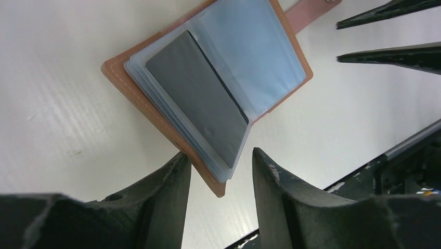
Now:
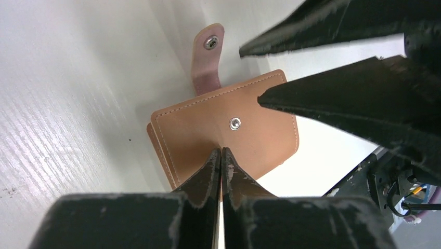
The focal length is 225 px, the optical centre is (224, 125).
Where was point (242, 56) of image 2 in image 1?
moved
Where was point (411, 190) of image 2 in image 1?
[419, 194]
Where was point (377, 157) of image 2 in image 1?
[388, 158]
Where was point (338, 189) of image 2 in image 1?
[344, 183]
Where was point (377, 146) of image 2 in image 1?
[391, 147]
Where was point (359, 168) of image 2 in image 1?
[367, 167]
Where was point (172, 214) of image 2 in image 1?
on the gripper
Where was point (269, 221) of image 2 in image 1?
on the gripper
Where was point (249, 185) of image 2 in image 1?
on the gripper
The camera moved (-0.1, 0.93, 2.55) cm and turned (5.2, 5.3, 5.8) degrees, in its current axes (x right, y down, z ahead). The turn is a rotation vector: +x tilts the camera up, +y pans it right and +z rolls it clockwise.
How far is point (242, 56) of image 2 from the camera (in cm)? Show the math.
Match in image 1: it moved, so can't triangulate
Estimated depth ≈ 12.3 cm
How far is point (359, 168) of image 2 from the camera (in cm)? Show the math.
Match in image 1: (367, 167)
Lens distortion: small
With the camera's turn undone = (367, 167) rotated by (-5.2, -5.3, -5.8) degrees = (346, 172)
Parallax in x = 346 − 359 = -13 px
Pixels from centre = 346 − 224 = 122 px
Depth = (focal length × move right − pixels from centre × move ahead) ÷ parallax = (225 × (-0.1) − 122 × 2.55) ÷ (-13) = (-22.5 − 311.1) ÷ (-13) = -333.6 ÷ (-13) = 25.7 cm
